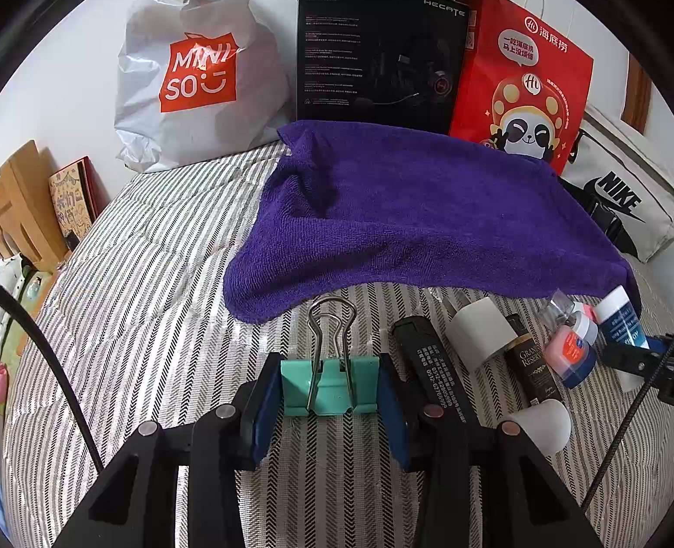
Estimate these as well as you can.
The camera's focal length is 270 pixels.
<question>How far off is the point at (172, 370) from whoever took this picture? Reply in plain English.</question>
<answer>About 11.3 centimetres from the camera.</answer>
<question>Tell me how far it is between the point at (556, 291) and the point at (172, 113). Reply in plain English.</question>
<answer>Somewhere around 39.8 centimetres.</answer>
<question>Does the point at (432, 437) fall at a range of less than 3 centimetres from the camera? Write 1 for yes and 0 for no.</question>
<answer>0</answer>
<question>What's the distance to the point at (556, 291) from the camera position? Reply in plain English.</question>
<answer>It's about 15.9 centimetres away.</answer>
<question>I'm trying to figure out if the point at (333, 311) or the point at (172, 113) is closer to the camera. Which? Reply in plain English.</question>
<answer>Closer: the point at (333, 311)</answer>
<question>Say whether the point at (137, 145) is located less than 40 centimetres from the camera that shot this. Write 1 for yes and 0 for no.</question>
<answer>1</answer>
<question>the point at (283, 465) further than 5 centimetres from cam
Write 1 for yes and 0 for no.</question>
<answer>1</answer>
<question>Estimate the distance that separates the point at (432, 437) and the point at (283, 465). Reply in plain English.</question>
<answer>6.6 centimetres</answer>
